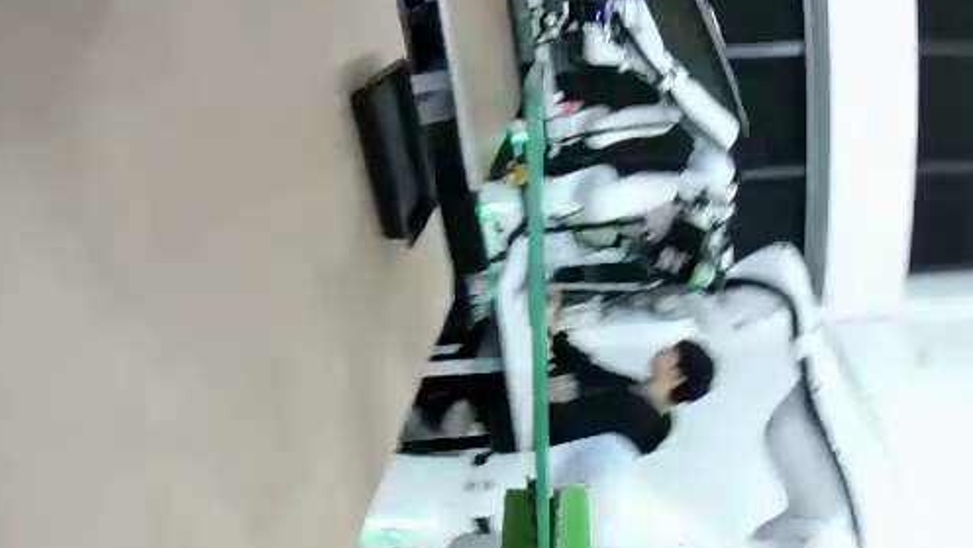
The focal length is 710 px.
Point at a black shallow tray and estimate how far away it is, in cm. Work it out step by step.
Position in the image: (385, 109)
Edge pixels: (378, 74), (415, 241)
Size in pixels = √((415 - 378)² + (241 - 74)²) = 171 px
Actual size ≈ 18.7 cm
Depth = focal length × actual size / size in pixels = 710 × 18.7 / 171 = 77.6 cm
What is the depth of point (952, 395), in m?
4.003
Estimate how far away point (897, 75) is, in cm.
404.8
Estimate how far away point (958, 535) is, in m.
3.097
